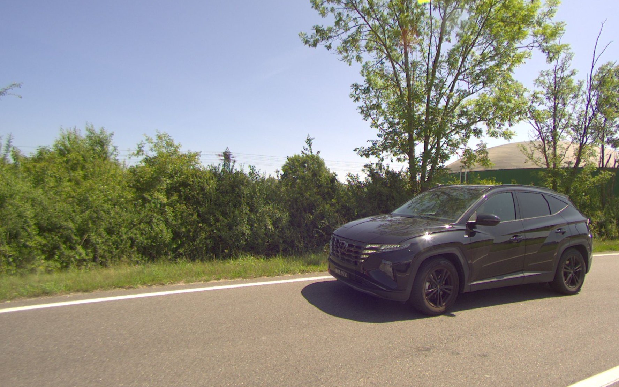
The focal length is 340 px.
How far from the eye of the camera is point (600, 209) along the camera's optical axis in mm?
13668

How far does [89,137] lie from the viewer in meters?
12.2

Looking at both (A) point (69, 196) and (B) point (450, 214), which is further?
(A) point (69, 196)

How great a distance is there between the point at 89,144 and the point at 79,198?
6.16 m

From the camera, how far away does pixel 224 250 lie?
7.60m

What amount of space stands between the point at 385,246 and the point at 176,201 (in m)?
5.88

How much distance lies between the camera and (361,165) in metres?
10.6

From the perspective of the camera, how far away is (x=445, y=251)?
13.9ft

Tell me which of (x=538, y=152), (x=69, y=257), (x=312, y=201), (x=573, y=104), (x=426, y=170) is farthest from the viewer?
(x=538, y=152)

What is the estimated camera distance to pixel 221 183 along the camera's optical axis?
8429mm

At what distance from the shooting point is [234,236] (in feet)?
25.6

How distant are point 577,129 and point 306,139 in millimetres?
11185

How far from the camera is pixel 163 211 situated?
811cm

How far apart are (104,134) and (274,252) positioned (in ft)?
27.2

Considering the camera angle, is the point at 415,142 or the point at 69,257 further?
the point at 415,142

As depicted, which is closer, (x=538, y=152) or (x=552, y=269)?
(x=552, y=269)

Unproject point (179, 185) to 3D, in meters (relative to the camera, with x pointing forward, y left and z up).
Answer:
(8.16, 3.05, 0.18)

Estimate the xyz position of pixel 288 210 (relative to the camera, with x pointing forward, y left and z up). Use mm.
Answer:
(8997, 553, -425)

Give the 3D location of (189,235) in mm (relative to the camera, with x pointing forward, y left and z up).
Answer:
(7830, 2694, -916)

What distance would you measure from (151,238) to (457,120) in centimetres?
931

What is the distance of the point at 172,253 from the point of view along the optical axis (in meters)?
7.50

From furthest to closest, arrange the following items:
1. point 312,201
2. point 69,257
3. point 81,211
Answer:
1. point 312,201
2. point 81,211
3. point 69,257

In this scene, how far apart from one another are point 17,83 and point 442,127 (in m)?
9.91
